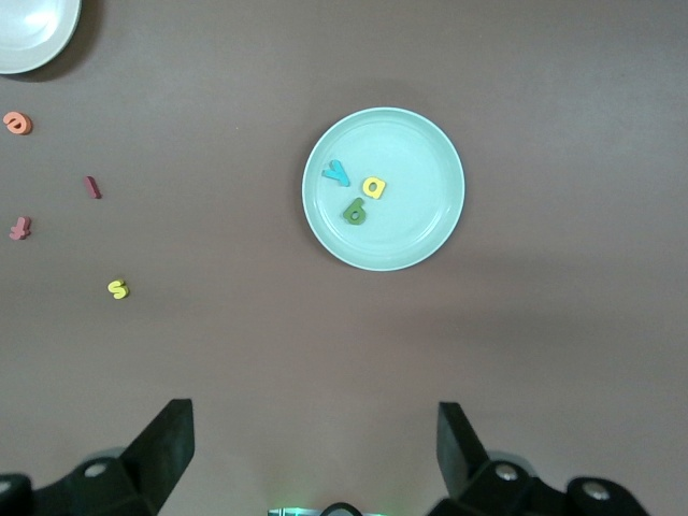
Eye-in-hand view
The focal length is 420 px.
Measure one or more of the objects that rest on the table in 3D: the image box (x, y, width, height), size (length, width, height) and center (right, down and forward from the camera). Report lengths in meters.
- turquoise plate: [302, 108, 162, 163], [0.194, 0.193, 0.022], [0.048, -0.083, 0.521] m

